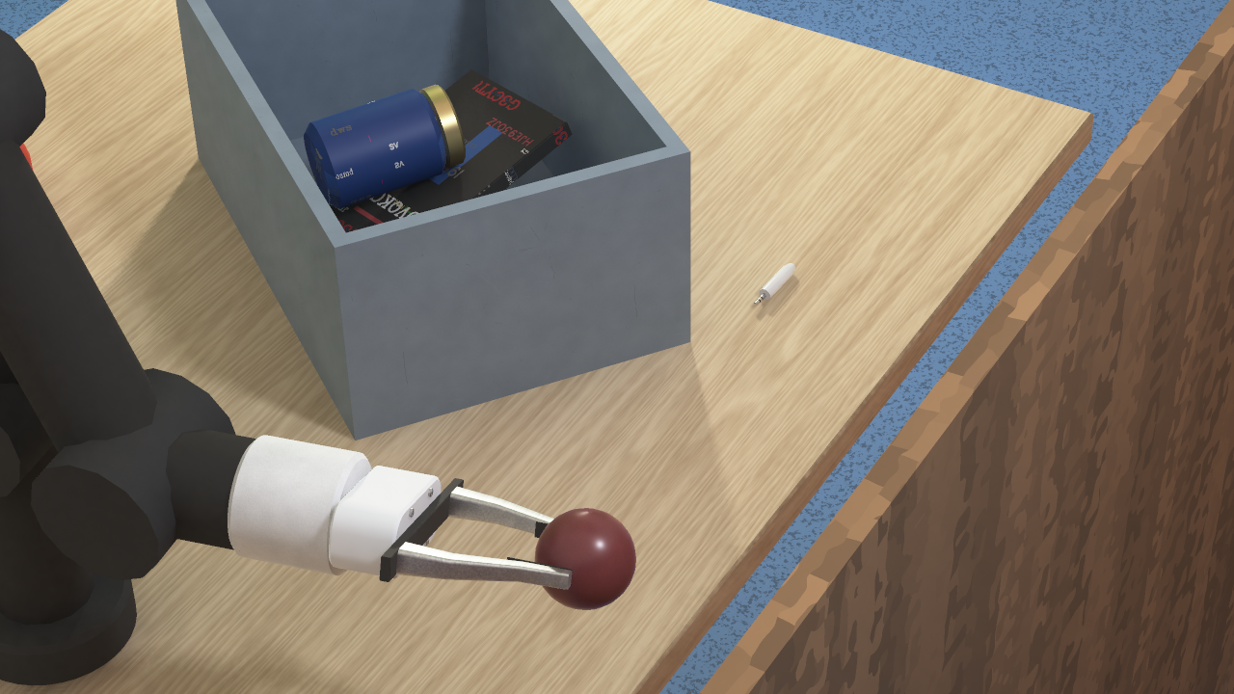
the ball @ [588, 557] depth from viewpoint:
4.8 feet
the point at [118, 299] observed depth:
6.6 feet
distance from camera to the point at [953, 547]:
4.8 feet
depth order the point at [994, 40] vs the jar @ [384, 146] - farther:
the point at [994, 40]
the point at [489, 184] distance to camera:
6.4 feet
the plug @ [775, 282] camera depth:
6.5 feet
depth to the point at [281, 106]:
7.0 feet
